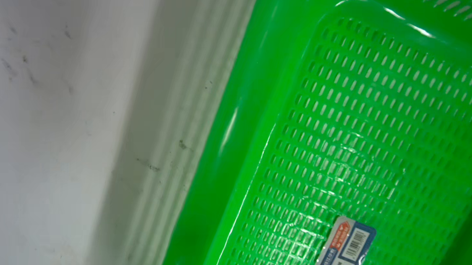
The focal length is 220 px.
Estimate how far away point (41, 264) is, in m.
0.20
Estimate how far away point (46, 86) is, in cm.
17.7
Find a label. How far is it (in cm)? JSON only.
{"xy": [351, 236], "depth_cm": 18.6}
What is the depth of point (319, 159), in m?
0.18
